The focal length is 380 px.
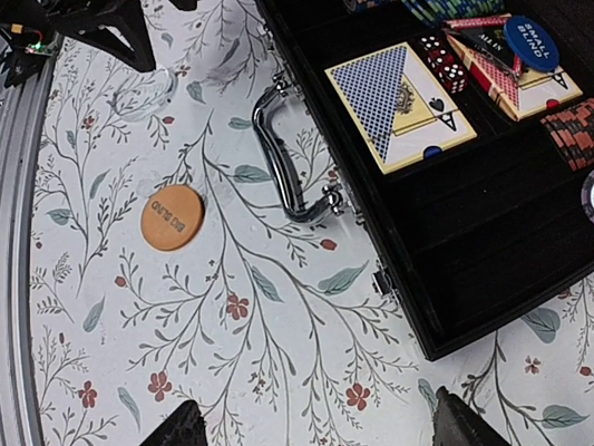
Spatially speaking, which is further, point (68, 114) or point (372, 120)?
point (68, 114)

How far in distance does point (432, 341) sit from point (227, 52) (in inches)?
10.92

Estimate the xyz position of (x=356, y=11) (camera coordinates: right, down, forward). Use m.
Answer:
(0.046, -0.168, 0.269)

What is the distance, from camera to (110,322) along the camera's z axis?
0.237m

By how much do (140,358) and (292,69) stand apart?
0.702 ft

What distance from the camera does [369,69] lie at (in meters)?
0.237

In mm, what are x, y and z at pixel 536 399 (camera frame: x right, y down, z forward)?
(134, 100, 169)

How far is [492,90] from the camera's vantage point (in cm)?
21.9

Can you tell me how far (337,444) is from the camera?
0.185m

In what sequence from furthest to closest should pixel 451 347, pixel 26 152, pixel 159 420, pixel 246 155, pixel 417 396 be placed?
pixel 26 152 > pixel 246 155 > pixel 159 420 > pixel 417 396 > pixel 451 347

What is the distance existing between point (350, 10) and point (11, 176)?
36.4 cm

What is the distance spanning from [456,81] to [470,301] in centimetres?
14.5

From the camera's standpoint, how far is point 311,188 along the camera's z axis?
242 millimetres

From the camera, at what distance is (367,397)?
191mm

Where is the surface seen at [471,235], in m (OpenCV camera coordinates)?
(0.095, 0.007, 0.191)

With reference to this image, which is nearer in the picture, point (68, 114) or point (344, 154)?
point (344, 154)

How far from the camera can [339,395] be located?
0.639ft

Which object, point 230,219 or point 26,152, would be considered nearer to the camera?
point 230,219

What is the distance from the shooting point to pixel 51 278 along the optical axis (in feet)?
0.857

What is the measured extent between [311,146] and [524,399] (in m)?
0.208

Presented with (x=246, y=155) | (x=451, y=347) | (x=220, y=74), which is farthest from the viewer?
(x=220, y=74)

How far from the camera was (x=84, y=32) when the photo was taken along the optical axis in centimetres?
20.7

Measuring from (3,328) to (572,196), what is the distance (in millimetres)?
445
